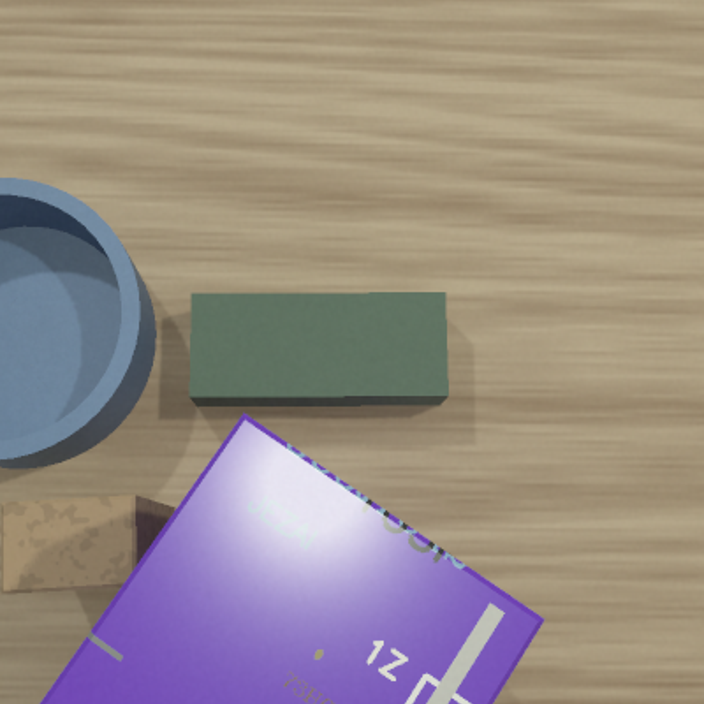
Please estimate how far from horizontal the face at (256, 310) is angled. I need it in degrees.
0°

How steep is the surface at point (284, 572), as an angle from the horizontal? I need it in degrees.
0°

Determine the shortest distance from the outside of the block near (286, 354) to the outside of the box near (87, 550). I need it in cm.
2.8 cm

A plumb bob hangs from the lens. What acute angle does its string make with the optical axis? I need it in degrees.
10°

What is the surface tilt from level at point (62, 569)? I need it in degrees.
0°

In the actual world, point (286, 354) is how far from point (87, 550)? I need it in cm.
8.1 cm

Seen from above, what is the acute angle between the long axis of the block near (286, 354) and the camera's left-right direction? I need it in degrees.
1°

